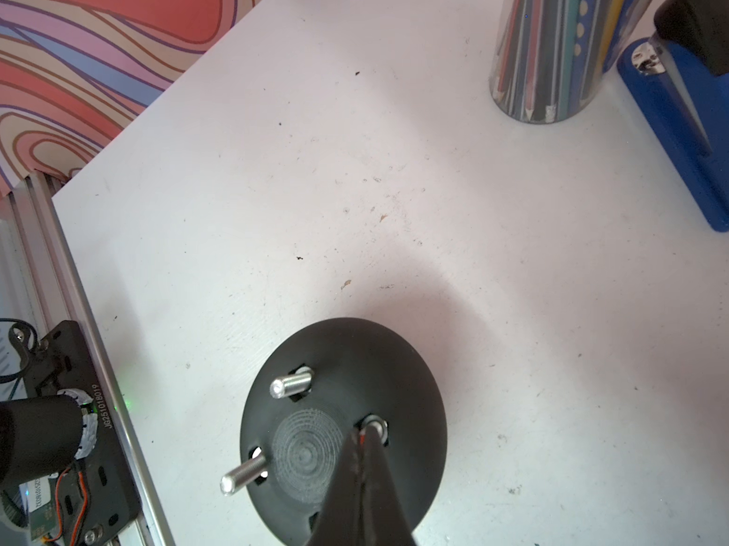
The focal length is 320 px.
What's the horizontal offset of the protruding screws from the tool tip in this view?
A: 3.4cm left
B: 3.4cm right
A
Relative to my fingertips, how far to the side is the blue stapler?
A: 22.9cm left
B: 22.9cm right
B
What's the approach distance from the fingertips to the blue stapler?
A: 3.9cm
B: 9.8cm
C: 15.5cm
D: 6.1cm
C
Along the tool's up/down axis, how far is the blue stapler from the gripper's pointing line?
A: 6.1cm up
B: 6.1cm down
A
